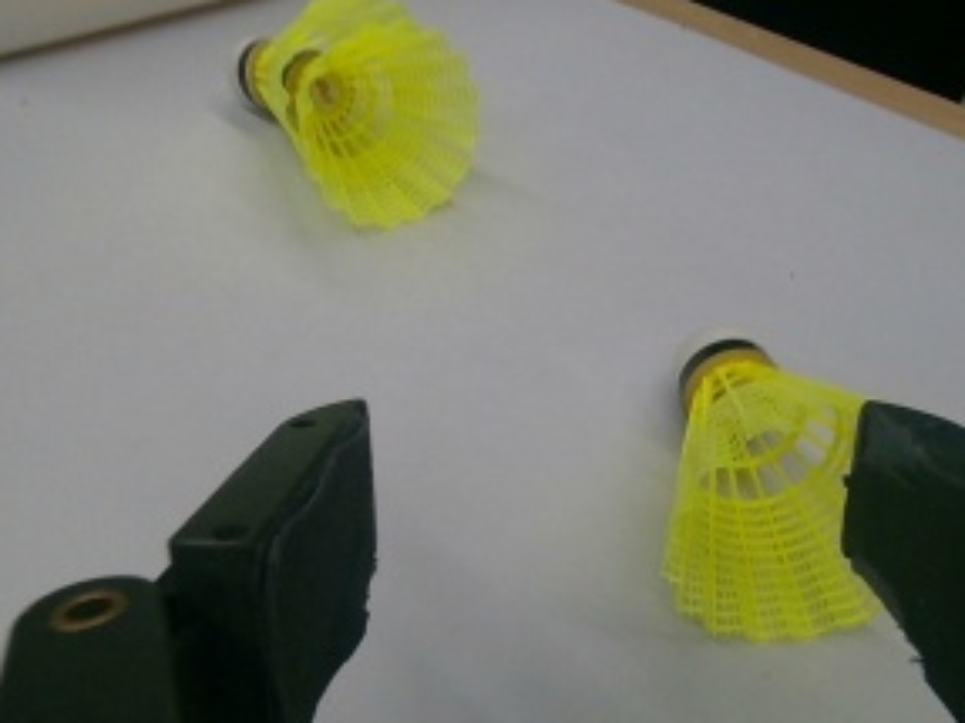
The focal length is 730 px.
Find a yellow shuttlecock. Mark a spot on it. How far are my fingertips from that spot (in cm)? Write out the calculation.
Where the fingertips would meet: at (604, 442), depth ≈ 11.2 cm
Yellow shuttlecock: at (768, 586), depth ≈ 16.9 cm
Forward = object depth - fingertip depth = 16.9 - 11.2 = 5.7 cm
Right of the fingertips ≈ 4.2 cm
Down from the fingertips ≈ 3.7 cm
Total distance = √(forward² + right² + down²) = √(5.7² + 4.2² + 3.7²) = 8.0 cm
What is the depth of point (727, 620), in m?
0.16
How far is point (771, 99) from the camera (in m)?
0.36
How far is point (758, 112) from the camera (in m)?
0.34
